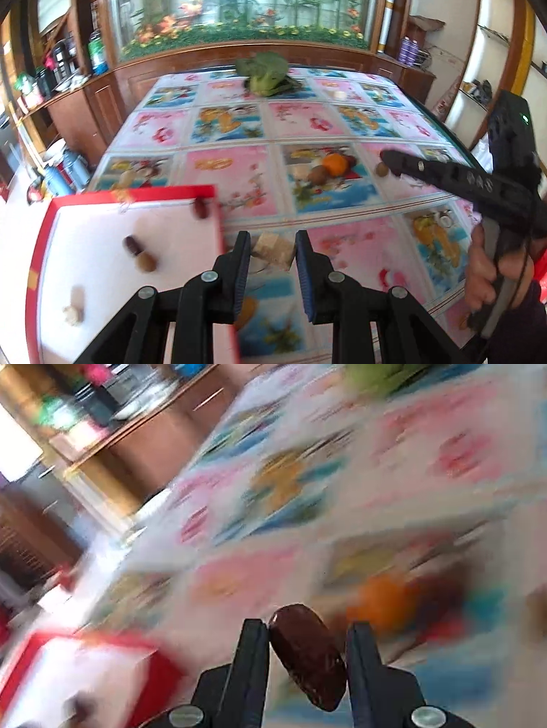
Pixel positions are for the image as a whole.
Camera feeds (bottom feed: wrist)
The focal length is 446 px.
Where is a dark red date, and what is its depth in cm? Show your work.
Location: (308, 657)
Edge pixels: (288, 672), (335, 637)
Apparent size = √((335 - 288)² + (672 - 637)²) = 59 px
True size ≈ 1.7 cm
Depth = focal length × true size / apparent size = 446 × 1.7 / 59 = 12.9 cm
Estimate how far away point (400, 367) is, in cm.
39.1
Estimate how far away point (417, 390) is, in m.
0.386
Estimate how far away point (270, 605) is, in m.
0.296
